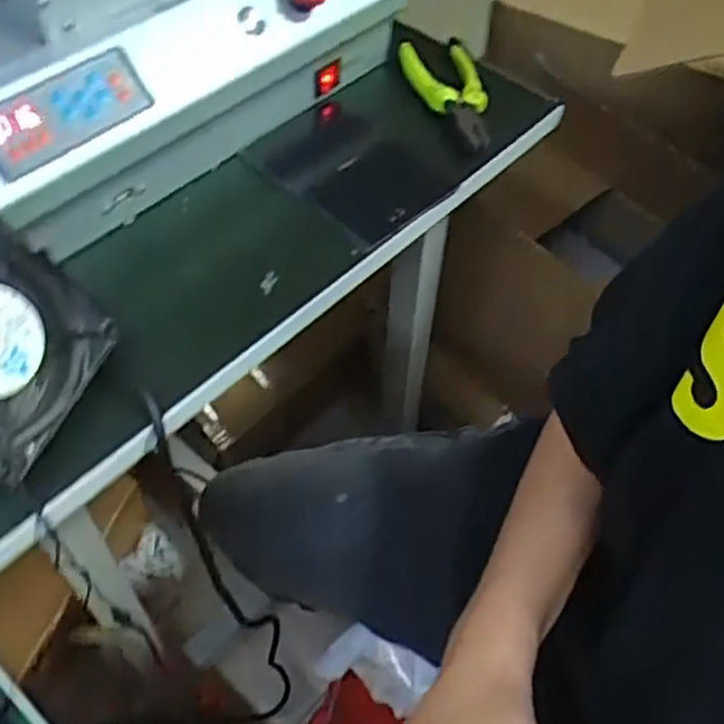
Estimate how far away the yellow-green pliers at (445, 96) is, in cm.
63.6
